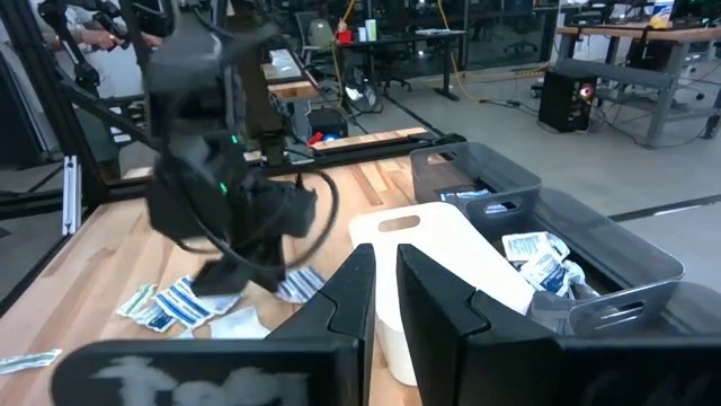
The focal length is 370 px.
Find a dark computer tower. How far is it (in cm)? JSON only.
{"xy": [569, 89], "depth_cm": 293.1}
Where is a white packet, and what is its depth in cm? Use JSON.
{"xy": [237, 326], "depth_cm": 40.9}
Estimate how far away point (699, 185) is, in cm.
217.9
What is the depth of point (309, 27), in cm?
377.3
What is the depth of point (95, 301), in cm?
47.0
